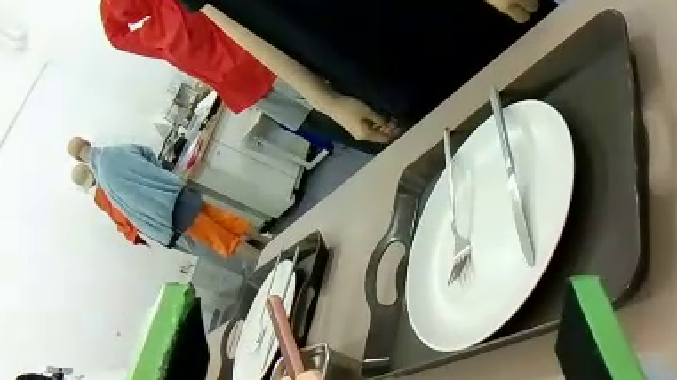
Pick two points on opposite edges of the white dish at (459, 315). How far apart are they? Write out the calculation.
Real size ~ 25.3 cm
Opposite edges: (430, 346), (550, 107)
Size in pixels = sqrt((550 - 430)**2 + (346 - 107)**2) = 267 px
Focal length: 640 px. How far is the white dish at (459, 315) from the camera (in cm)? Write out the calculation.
Depth = focal length * real size / size in pixels = 640 * 25.3 / 267 = 60.6 cm
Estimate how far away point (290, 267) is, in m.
1.06
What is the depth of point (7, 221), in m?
4.13
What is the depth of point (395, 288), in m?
0.76
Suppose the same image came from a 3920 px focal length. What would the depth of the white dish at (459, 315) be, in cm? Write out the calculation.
Depth = focal length * real size / size in pixels = 3920 * 25.3 / 267 = 371.4 cm
